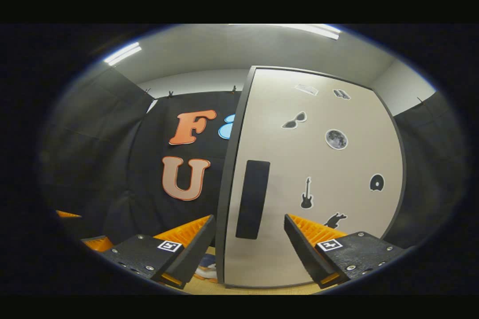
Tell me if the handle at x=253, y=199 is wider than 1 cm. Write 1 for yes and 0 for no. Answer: 1
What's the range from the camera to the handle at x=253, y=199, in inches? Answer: Its depth is about 7.2 in.
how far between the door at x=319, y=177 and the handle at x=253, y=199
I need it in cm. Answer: approx 11.3 cm
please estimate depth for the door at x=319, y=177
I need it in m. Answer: The camera is 0.204 m from the door at x=319, y=177.
